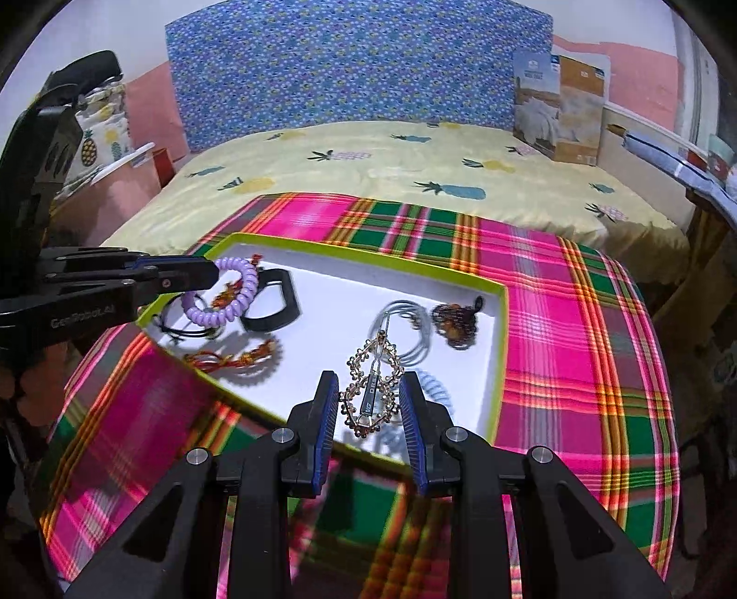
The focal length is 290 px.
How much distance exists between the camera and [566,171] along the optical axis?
0.86 m

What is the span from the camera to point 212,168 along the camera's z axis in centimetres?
89.2

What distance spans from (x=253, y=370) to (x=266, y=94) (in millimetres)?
1392

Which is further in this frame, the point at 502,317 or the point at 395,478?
the point at 502,317

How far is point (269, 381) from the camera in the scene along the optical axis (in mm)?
188

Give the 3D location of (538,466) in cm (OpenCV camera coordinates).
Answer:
(4.7, 4.5, 5.8)

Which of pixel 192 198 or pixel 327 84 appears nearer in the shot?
pixel 192 198

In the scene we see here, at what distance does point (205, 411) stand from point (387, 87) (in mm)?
1426

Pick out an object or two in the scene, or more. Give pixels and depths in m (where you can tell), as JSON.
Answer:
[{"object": "gold openwork teardrop hairclip", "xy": [372, 387], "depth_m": 0.125}, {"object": "red-and-gold braided cord", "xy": [229, 357]}]

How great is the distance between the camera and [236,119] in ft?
3.60

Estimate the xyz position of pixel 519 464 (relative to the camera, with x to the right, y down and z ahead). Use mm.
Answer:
(44, 47, 64)

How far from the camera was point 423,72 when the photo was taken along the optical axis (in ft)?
3.35

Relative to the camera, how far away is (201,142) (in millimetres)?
1135

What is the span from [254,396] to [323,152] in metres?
0.91

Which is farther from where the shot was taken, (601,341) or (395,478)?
(601,341)

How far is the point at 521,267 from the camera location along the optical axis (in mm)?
276

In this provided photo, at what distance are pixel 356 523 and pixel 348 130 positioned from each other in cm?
130.0

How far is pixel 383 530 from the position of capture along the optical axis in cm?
11.7
